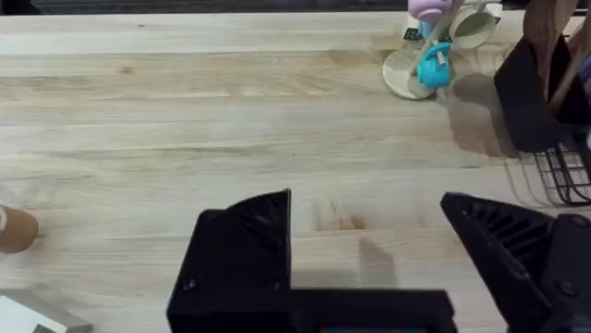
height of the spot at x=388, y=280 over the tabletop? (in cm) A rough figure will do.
Measured up from the tabletop, the spot at x=388, y=280 is at 0 centimeters.
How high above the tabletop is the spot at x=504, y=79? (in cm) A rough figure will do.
The spot at x=504, y=79 is 6 centimeters above the tabletop.
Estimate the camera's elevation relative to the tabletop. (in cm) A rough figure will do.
The lens's height over the tabletop is 49 centimeters.
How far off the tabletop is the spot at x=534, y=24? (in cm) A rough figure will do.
Relative to the tabletop, the height of the spot at x=534, y=24 is 18 centimeters.
